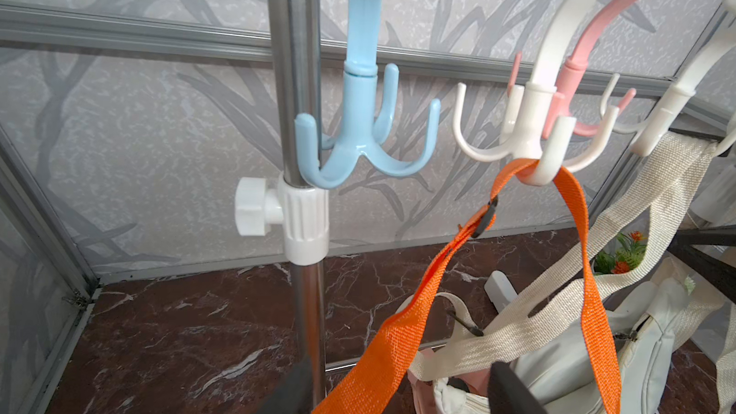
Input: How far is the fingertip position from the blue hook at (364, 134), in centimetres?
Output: 9.5
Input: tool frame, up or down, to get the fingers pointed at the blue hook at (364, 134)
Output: up
